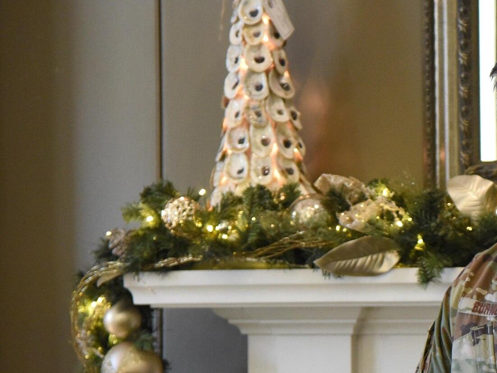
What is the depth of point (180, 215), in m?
5.843
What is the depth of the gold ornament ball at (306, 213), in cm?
581.7
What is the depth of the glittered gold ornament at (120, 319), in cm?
597.3
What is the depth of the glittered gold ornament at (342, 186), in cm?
594.4
